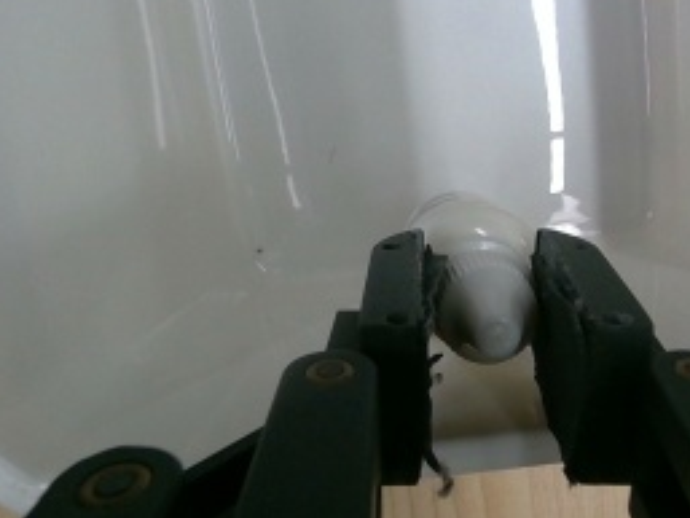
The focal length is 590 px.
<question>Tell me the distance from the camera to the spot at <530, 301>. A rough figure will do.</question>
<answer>4 inches</answer>
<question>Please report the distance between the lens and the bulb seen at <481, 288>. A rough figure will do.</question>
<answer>4 inches</answer>
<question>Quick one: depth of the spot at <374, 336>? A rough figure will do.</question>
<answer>3 inches</answer>
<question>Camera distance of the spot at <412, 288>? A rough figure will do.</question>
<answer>3 inches</answer>
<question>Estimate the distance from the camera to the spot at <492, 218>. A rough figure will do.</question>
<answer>5 inches</answer>
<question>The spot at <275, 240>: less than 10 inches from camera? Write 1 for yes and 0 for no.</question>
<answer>1</answer>
